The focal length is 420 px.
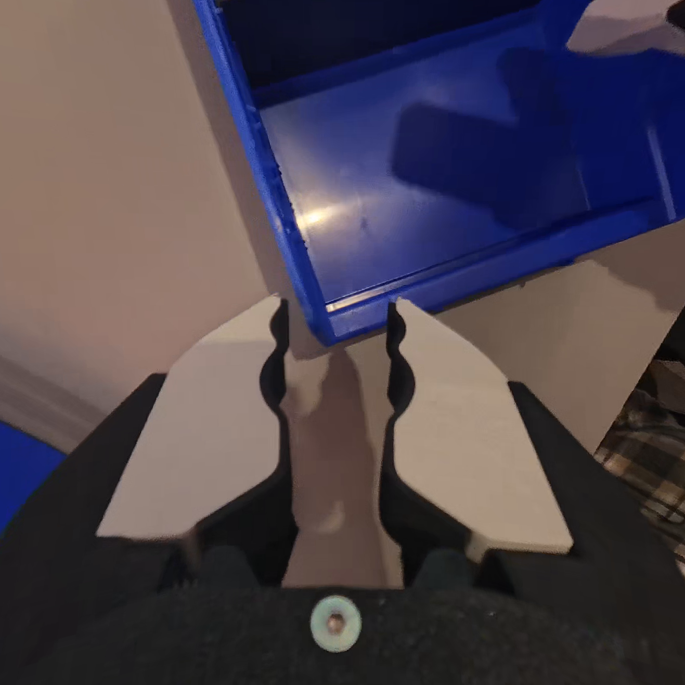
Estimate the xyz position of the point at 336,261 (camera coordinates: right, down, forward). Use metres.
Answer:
(-0.004, -0.050, 0.252)

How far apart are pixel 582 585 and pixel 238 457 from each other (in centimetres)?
5.5

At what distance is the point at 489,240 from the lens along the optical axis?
264mm

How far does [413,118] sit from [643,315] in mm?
202

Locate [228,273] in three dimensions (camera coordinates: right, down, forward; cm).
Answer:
(-6.8, -4.2, 25.0)

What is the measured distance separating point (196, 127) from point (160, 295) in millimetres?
99

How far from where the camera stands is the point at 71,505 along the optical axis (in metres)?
0.066

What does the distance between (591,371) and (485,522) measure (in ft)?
0.859

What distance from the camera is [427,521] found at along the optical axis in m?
0.069

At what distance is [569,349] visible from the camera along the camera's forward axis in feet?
0.919

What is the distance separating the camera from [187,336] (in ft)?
0.820

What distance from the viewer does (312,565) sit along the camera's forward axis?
27.2cm

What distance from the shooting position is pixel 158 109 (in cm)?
23.7

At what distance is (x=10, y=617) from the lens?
0.053m

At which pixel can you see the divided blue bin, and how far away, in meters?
(381, 171), 0.252 meters
